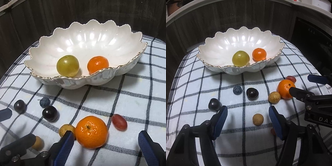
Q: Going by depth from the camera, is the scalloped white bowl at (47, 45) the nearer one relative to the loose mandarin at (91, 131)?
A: No.
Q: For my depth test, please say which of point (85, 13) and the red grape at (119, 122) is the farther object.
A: Point (85, 13).
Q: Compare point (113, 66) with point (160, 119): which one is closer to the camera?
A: Point (160, 119).
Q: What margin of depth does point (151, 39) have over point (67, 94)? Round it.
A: Around 0.11 meters.
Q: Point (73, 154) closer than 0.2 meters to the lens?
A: Yes.
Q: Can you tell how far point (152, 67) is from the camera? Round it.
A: Around 0.23 meters.
